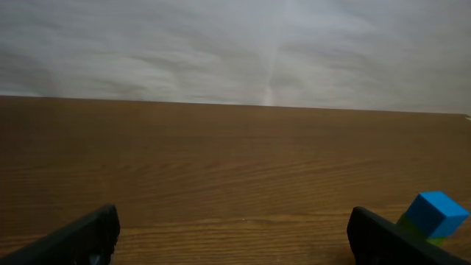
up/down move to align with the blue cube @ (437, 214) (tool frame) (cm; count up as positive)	-7.5
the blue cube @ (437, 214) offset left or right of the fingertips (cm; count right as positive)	+16.8
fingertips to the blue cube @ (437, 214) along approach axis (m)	0.088
